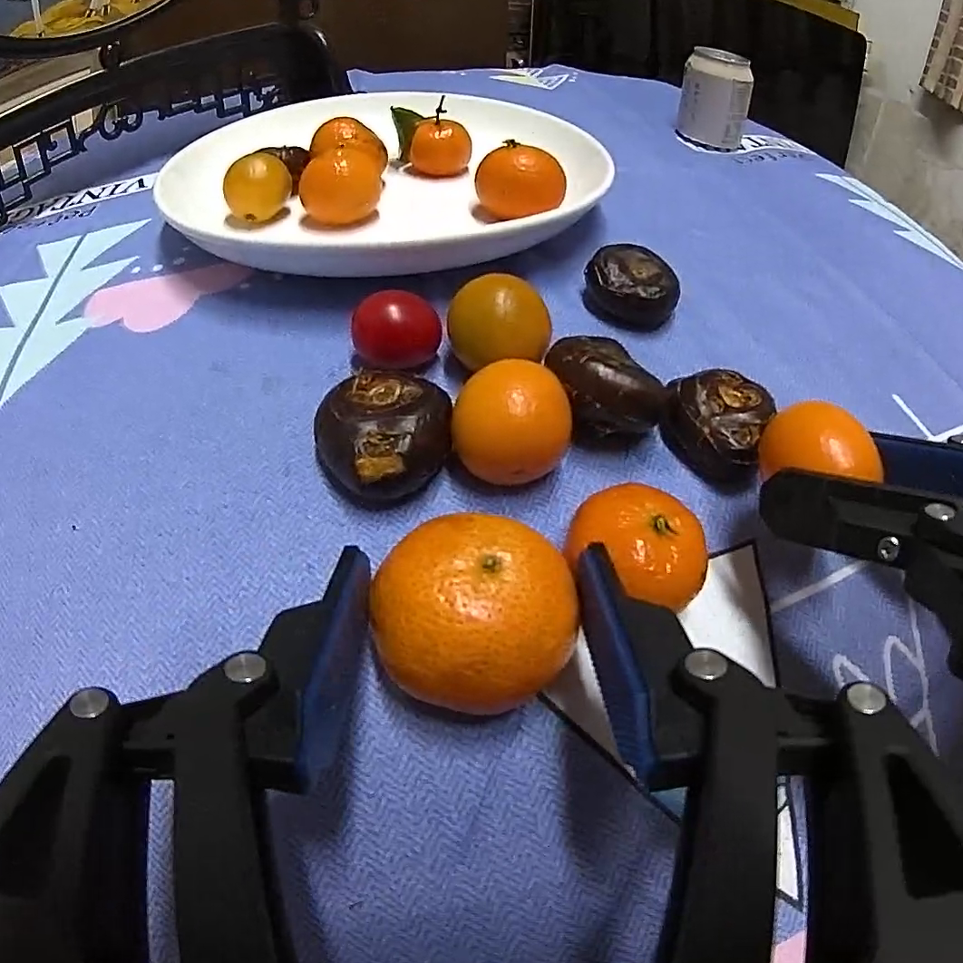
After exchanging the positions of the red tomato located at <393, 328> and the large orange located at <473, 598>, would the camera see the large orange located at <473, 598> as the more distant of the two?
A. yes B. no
A
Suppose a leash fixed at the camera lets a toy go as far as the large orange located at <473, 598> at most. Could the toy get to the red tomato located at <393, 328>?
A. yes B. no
B
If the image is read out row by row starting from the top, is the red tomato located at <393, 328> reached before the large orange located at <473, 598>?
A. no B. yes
B
